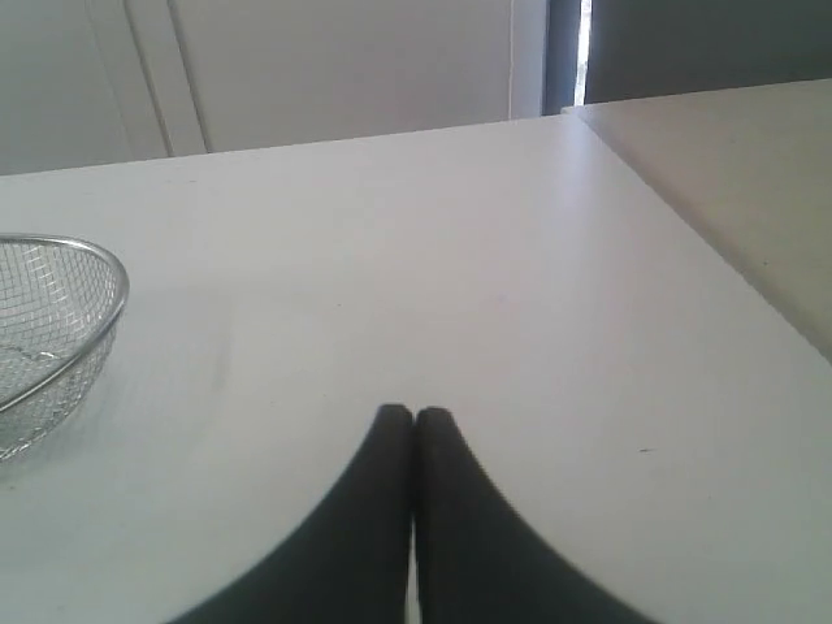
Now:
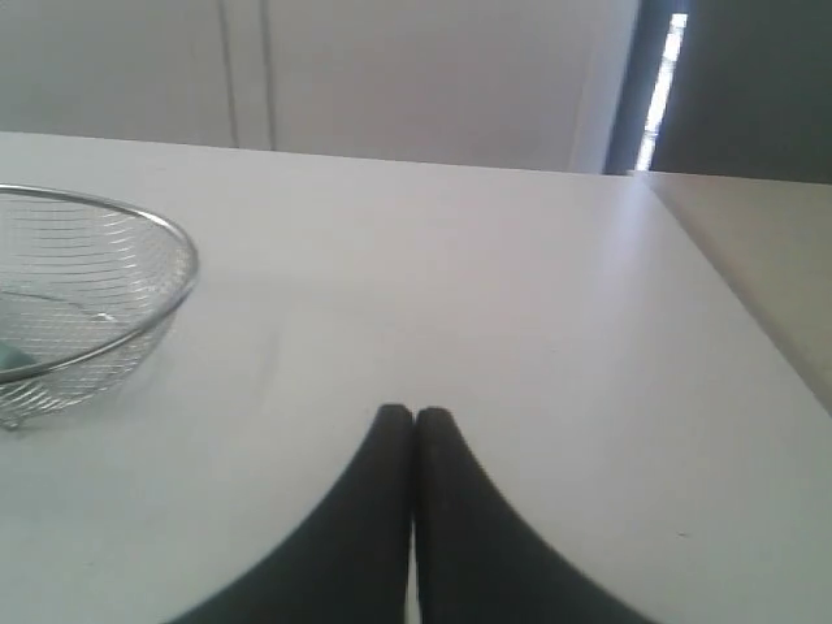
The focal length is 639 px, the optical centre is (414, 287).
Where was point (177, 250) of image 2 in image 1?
[106, 272]
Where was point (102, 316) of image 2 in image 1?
[42, 355]
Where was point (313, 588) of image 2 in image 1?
on the gripper
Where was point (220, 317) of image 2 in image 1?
[164, 332]
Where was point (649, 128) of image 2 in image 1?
[580, 58]
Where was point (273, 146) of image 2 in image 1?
[208, 146]
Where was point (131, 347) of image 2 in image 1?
[74, 379]
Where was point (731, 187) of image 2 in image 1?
[665, 103]
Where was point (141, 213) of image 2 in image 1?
[63, 242]
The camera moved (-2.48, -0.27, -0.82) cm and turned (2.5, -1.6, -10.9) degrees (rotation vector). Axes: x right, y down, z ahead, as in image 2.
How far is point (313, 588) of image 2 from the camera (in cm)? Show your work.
Match in image 1: it moves with the camera, so can't triangulate
Estimated depth ~ 6.5 cm
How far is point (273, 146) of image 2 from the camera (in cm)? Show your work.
Match in image 1: (208, 146)
Lens distortion: small
Without the rotation = (208, 146) rotated by (-2.5, 1.6, 10.9) degrees = (256, 142)
Shift in x = 256 - 273 = -17 px
Pixels from centre = 256 - 414 = -158 px
Depth = (focal length * move right - pixels from centre * move ahead) / shift = (639 * (-2.48) - (-158) * (-0.82)) / (-17) = (-1584.72 - 129.56) / (-17) = -1714.28 / (-17) = 100.8 cm
